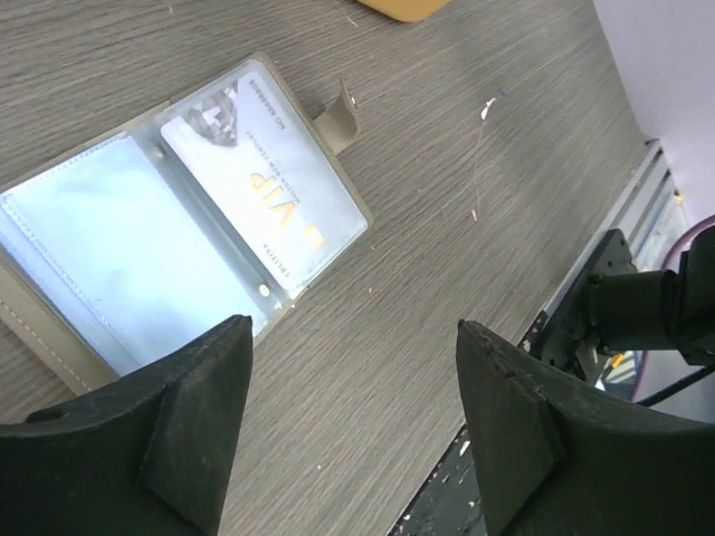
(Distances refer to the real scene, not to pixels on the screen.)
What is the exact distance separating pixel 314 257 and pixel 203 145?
0.069 m

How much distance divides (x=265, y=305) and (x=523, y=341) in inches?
8.46

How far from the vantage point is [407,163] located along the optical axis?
0.971ft

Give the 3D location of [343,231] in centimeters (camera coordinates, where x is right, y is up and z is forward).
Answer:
(-0.7, 1.8, 23.8)

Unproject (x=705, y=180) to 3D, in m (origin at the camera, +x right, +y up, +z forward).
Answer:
(0.425, 0.107, 0.582)

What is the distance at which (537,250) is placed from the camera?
377mm

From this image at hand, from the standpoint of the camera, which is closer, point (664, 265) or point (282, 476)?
point (282, 476)

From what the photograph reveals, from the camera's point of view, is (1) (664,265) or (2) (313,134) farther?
(1) (664,265)

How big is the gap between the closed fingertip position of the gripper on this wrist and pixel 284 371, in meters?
0.086

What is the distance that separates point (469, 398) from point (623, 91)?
555 millimetres

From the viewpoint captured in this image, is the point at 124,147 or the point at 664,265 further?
the point at 664,265

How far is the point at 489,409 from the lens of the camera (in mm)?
107

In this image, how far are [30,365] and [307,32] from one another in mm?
206

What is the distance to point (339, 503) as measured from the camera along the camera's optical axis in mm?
232

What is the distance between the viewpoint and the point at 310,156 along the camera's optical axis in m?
0.231

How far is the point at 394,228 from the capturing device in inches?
11.10

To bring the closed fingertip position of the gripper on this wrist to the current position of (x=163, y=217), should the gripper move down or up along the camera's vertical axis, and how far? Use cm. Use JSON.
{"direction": "up", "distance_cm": 3.8}

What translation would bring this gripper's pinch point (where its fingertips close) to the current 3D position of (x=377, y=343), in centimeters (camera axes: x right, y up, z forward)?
(1.2, -2.2, 11.1)

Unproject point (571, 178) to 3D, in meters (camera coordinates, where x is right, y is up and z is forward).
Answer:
(0.192, 0.080, 0.430)

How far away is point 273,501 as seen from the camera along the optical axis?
0.211m

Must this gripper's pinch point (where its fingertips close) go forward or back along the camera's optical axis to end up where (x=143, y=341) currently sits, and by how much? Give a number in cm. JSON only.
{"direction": "forward", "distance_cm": 2.7}

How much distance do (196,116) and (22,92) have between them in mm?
60

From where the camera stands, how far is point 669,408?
1.636 feet

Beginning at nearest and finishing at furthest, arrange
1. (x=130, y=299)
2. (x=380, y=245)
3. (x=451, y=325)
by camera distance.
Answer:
(x=130, y=299) < (x=380, y=245) < (x=451, y=325)

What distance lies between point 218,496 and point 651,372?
1.553 ft

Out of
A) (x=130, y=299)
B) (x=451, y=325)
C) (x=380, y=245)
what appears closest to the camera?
(x=130, y=299)

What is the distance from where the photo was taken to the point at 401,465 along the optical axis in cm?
26.0
